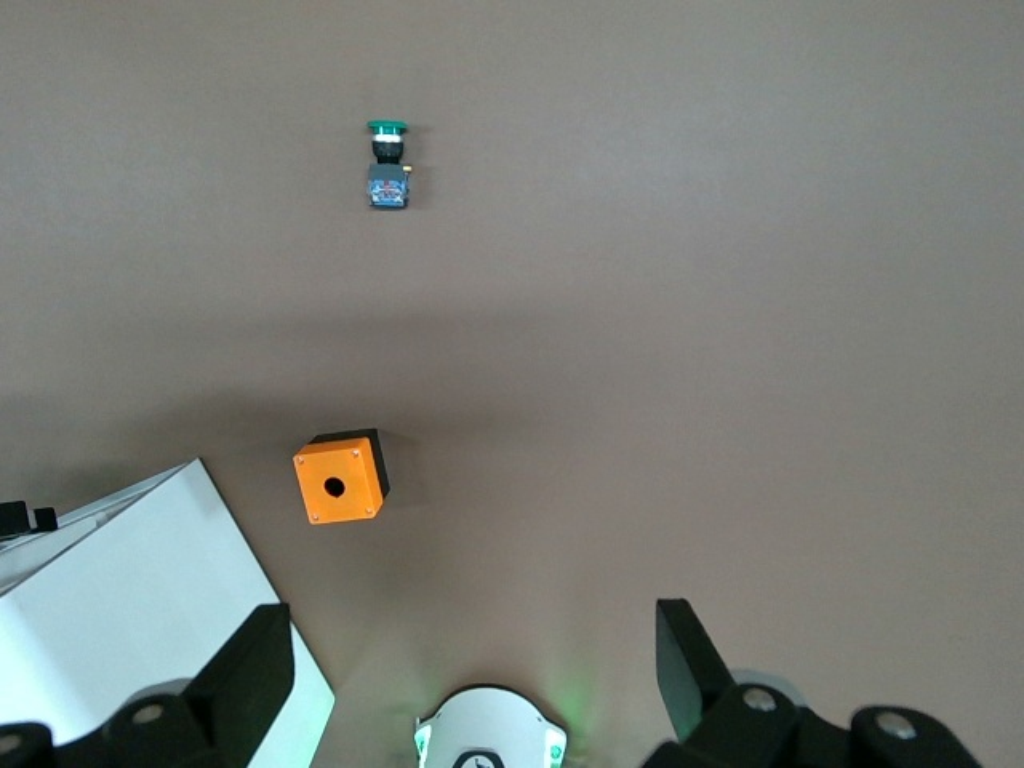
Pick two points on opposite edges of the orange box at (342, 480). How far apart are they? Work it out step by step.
Physical size ≈ 9.2 cm
Edges: (333, 434), (350, 519)
Apparent size = √((350 - 333)² + (519 - 434)²) = 87 px
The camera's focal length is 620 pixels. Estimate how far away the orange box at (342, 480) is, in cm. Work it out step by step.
Depth = focal length · physical size / apparent size = 620 · 9.2 / 87 = 65.6 cm
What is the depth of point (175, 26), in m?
0.587
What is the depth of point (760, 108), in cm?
57.6
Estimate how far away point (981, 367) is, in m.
0.627
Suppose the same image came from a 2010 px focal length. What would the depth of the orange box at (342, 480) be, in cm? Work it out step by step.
Depth = focal length · physical size / apparent size = 2010 · 9.2 / 87 = 212.6 cm
